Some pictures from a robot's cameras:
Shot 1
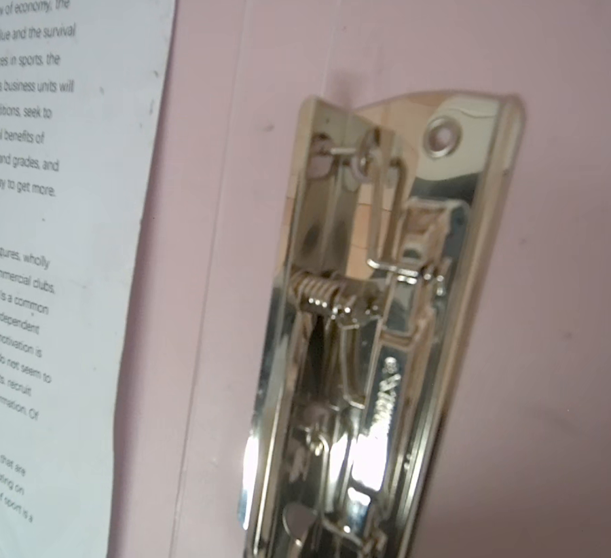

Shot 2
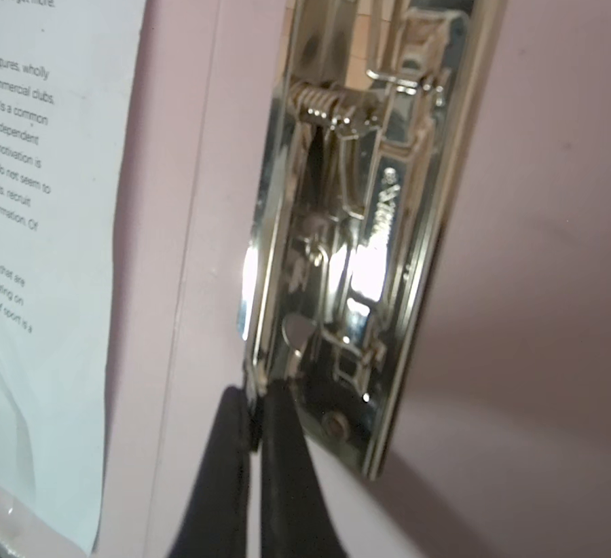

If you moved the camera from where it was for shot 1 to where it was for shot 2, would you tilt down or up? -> down
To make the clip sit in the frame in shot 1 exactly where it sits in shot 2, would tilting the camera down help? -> yes
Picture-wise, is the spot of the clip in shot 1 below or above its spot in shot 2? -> below
